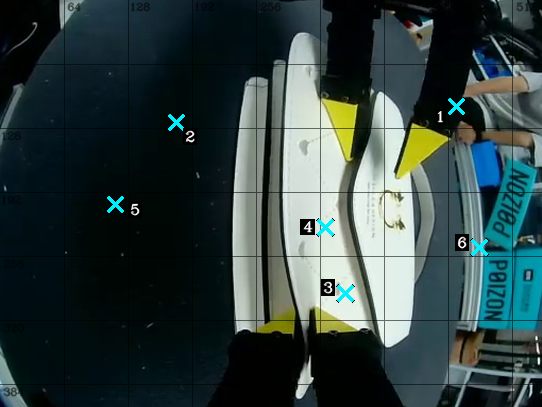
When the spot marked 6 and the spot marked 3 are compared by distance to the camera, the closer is the spot marked 3.
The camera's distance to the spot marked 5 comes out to 100 mm.
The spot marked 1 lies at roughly 80 mm from the camera.
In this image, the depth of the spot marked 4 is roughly 112 mm.
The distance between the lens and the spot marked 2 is 123 mm.
